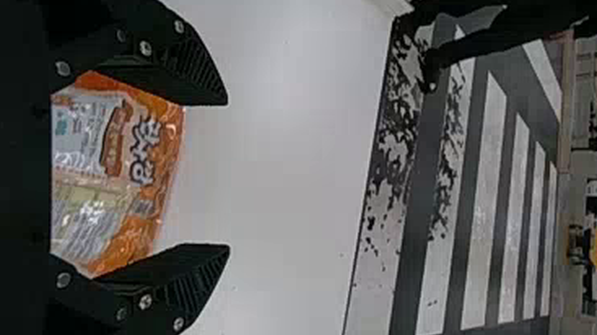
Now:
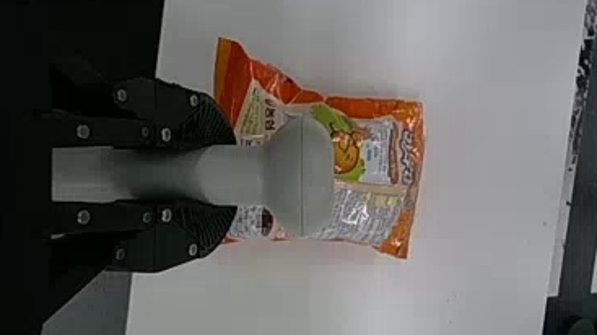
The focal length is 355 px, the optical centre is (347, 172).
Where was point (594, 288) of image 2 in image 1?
[418, 333]
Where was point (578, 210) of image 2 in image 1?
[406, 259]
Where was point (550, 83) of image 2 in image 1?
[351, 115]
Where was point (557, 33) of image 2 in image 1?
[359, 70]
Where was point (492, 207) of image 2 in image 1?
[279, 232]
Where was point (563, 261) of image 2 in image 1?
[392, 307]
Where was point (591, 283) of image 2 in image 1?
[415, 329]
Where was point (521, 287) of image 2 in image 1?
[311, 324]
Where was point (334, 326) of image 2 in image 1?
out of view
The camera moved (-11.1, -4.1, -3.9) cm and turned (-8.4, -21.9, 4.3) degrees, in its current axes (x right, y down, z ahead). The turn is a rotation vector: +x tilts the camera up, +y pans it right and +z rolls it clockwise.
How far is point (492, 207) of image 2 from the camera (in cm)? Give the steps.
Same point in image 1: (279, 232)
Lens distortion: small
Without the rotation = (279, 232) rotated by (8.4, 21.9, -4.3) degrees = (419, 179)
Parallax in x = 419 - 492 = -73 px
Pixels from centre = 419 - 347 = 72 px
Depth = (focal length * move right - pixels from centre * move ahead) / parallax = (355 * (-11.1) - 72 * (-3.9)) / (-73) = (-3940.5 - (-280.8)) / (-73) = -3659.7 / (-73) = 50.1 cm
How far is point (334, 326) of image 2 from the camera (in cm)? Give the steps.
Same point in image 1: out of view, so can't triangulate
Depth ~ 38.9 cm
